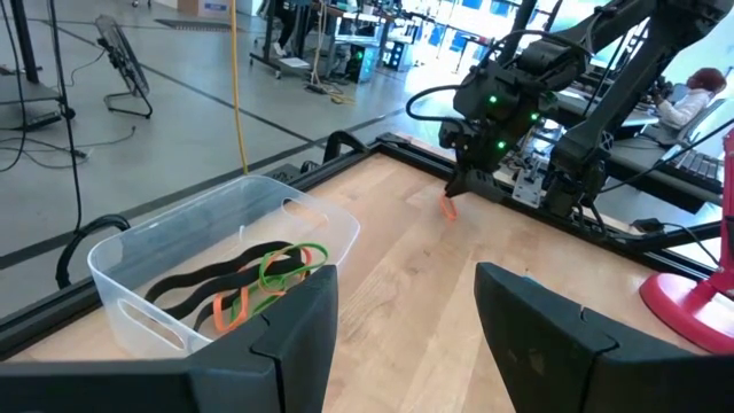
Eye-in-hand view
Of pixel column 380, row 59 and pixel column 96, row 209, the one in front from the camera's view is pixel column 96, row 209.
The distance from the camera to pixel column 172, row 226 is 32.5 cm.
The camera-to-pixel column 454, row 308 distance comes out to 42.1 cm.
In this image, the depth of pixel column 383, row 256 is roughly 47.1 cm.
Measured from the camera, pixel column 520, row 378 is 8.1 cm away.
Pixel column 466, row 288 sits 45.7 cm from the camera.
